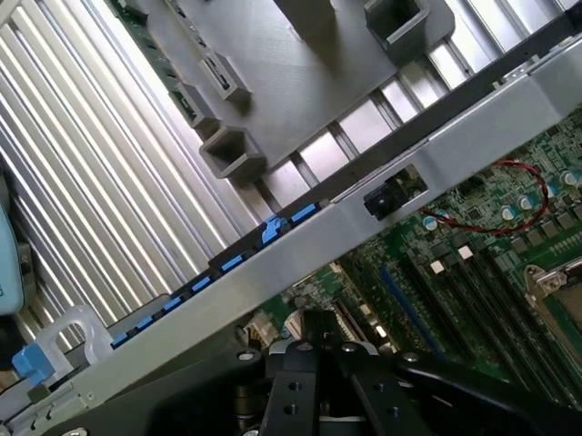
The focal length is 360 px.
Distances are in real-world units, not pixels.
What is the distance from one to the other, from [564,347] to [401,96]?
21.4 cm

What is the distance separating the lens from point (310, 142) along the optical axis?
11.62 inches

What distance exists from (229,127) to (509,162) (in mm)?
200

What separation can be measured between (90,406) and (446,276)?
0.760 ft

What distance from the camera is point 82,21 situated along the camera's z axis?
334 mm

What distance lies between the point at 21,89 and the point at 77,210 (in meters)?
0.136

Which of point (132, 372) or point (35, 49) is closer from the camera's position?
point (132, 372)

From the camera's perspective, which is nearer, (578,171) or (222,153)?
(578,171)

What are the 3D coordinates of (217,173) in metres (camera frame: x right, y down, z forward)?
(-0.056, -0.037, 0.276)

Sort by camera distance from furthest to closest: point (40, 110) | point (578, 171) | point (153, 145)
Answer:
point (40, 110) → point (153, 145) → point (578, 171)

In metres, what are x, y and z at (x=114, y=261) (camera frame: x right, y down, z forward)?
(-0.184, 0.041, 0.371)

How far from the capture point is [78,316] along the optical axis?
0.208 meters

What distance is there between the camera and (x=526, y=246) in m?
0.240

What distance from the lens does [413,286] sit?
270 mm

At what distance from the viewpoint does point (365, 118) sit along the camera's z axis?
0.281m

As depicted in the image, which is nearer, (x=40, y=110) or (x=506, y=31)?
(x=506, y=31)

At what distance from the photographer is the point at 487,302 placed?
10.06 inches

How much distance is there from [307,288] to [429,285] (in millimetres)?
95

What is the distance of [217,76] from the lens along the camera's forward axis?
27.9 cm

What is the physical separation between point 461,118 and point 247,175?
22.2 cm

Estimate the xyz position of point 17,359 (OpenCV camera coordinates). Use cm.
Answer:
(-14.5, 7.3, 18.7)

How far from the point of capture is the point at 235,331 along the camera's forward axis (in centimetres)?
29.7

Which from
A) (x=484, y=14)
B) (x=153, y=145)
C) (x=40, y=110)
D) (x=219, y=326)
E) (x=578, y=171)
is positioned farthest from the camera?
(x=40, y=110)
